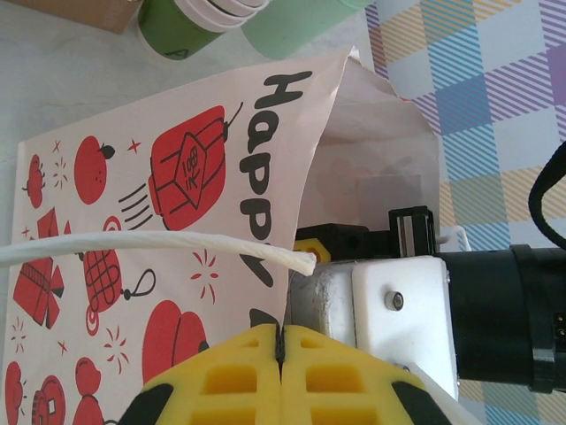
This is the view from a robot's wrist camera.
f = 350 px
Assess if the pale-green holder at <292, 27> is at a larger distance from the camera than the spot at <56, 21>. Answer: yep
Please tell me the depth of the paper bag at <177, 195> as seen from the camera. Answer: ~13.4 cm
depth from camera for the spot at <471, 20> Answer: ~60.9 cm
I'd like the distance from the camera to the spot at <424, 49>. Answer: ~67.5 cm
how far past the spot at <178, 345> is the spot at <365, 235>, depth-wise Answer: ~4.0 cm
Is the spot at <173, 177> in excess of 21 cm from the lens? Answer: nope
